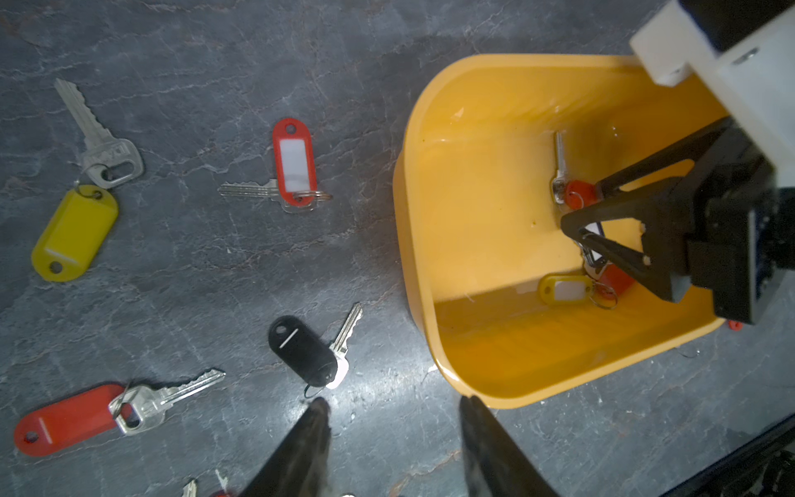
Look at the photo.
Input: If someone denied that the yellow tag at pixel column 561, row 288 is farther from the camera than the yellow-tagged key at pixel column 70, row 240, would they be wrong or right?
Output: wrong
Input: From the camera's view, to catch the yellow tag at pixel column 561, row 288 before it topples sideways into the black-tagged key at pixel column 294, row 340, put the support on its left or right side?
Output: left
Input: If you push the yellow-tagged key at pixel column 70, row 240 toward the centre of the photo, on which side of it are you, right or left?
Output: left
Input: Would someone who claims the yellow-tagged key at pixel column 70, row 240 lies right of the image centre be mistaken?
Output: yes
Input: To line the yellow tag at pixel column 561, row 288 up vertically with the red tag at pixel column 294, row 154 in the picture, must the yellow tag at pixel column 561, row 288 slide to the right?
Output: no
